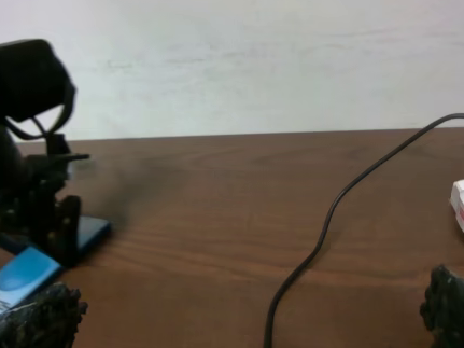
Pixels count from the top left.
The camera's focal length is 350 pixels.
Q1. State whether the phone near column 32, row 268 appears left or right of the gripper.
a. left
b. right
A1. a

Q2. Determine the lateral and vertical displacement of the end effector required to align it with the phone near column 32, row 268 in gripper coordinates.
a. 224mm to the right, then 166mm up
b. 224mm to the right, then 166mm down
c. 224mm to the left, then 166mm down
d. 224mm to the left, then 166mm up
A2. c

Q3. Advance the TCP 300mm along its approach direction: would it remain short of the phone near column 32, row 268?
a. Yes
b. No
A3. b

